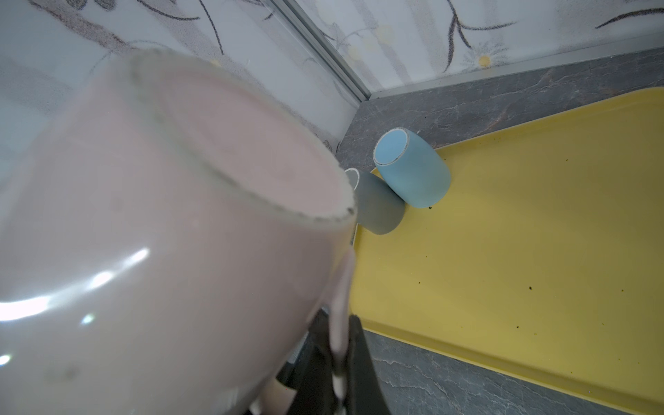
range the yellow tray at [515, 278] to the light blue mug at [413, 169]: 16 centimeters
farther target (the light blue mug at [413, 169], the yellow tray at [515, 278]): the light blue mug
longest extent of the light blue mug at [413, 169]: 12 centimeters
